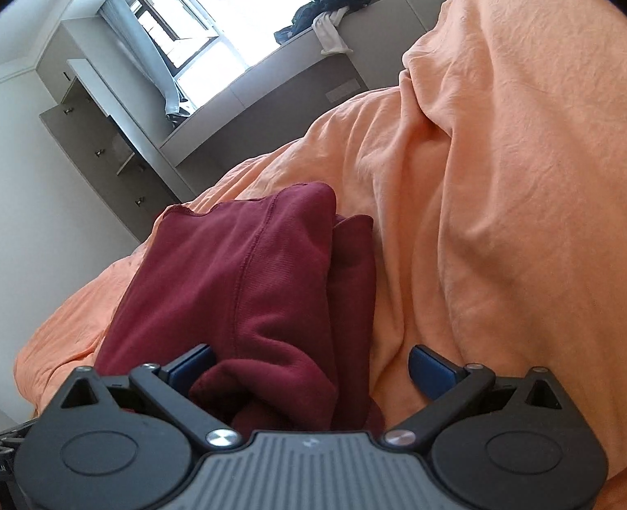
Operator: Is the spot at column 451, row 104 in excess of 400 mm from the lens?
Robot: no
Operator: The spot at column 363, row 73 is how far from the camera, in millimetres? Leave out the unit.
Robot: 1447
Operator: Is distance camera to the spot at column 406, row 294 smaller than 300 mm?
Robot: yes
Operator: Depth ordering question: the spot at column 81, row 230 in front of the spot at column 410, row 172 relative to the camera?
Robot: no
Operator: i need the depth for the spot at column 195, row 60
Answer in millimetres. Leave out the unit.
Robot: 2038
